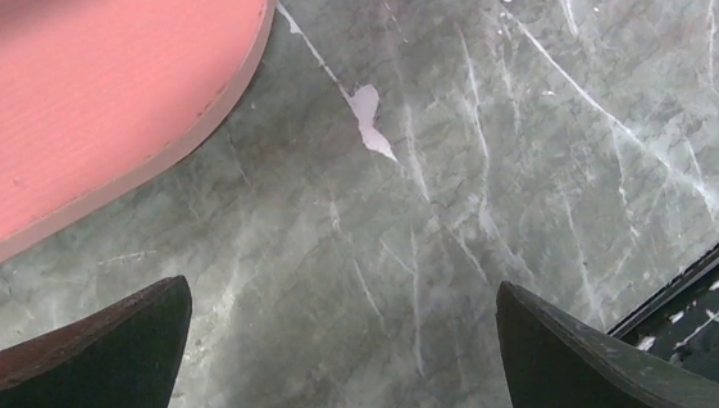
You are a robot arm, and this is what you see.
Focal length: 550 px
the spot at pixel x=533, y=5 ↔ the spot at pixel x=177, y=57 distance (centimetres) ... 14.8
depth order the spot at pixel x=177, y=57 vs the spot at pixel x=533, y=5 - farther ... spot at pixel x=533, y=5
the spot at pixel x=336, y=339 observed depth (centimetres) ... 20.3
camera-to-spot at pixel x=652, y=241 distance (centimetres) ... 21.9
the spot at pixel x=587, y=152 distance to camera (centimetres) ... 22.5
